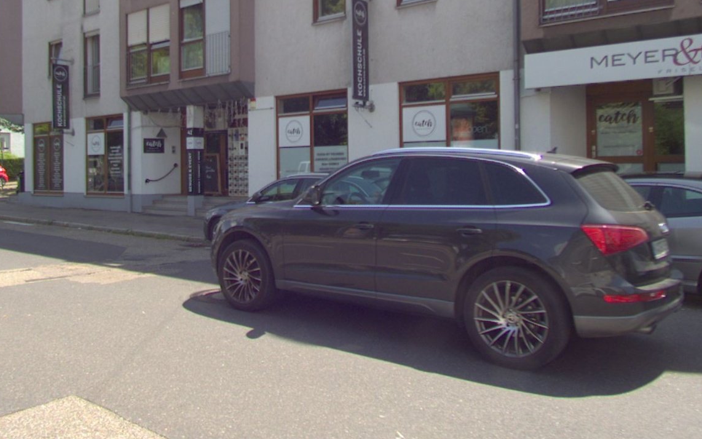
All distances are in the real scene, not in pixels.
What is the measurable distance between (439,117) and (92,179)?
1272cm

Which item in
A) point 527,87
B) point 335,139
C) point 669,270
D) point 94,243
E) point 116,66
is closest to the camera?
point 669,270

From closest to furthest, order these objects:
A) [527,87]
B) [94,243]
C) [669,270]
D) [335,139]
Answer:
[669,270] → [527,87] → [94,243] → [335,139]

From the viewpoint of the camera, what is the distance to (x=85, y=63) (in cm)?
1963

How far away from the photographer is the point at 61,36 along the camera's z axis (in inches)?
798

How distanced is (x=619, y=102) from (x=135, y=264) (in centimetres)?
954

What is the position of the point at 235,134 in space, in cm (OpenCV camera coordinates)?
(-343, -242, 1774)

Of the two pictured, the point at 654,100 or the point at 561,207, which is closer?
the point at 561,207

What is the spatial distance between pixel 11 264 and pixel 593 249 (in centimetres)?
951

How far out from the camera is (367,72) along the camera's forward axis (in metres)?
13.4

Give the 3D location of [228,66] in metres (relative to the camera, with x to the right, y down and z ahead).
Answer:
(-3.14, -3.80, 15.20)

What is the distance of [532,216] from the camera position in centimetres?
478

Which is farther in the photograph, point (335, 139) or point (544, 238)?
point (335, 139)

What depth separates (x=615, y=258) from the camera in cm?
436

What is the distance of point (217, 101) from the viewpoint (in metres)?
15.9

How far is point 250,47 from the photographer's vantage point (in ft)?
50.1

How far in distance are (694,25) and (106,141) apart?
1625cm

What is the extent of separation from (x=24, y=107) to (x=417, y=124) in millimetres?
16451

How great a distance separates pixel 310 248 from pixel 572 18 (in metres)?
7.50

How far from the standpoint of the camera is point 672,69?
10.1 metres

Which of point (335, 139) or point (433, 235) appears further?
point (335, 139)

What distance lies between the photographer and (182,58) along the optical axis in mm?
16255

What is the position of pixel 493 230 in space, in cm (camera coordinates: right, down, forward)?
(106, 7, 490)
